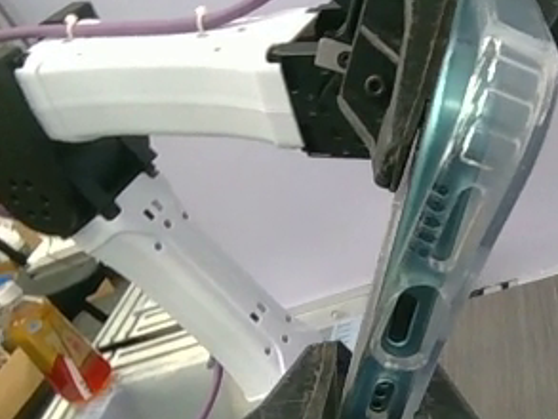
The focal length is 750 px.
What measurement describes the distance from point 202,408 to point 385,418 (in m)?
0.789

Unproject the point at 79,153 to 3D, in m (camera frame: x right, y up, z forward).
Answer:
(-0.122, 0.034, 0.490)

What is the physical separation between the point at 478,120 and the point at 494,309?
27.49 inches

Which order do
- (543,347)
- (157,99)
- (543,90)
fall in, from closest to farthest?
(543,90) < (157,99) < (543,347)

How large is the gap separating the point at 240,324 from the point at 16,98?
0.206 metres

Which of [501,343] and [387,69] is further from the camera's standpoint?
[501,343]

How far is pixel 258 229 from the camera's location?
0.907 metres

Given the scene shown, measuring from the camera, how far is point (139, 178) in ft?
1.726

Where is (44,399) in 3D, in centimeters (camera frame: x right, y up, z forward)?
(-88.0, -72.4, 291.0)

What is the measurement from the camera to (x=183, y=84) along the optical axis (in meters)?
0.409

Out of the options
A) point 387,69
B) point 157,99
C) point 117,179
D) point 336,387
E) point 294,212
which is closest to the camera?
point 336,387

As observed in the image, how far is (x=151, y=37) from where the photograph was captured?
43.1 centimetres

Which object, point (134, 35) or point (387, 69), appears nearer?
point (387, 69)

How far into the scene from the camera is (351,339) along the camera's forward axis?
2.726ft

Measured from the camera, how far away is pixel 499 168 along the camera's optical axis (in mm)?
92

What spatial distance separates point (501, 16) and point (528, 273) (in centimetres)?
79.3

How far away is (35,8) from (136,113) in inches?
17.28

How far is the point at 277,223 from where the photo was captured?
2.936ft

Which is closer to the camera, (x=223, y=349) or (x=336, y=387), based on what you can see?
(x=336, y=387)

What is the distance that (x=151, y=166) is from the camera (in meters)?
0.538

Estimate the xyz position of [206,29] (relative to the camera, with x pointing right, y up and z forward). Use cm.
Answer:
(-3.7, 9.5, 41.7)

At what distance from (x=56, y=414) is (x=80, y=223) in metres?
0.630

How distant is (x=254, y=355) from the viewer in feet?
1.777
